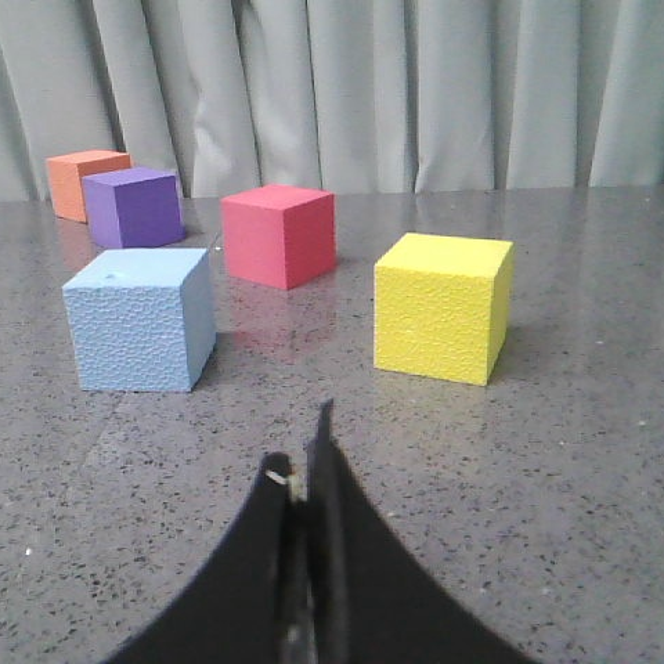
required lateral move for the yellow cube: Right
gripper advance to level with the yellow cube: 22 cm
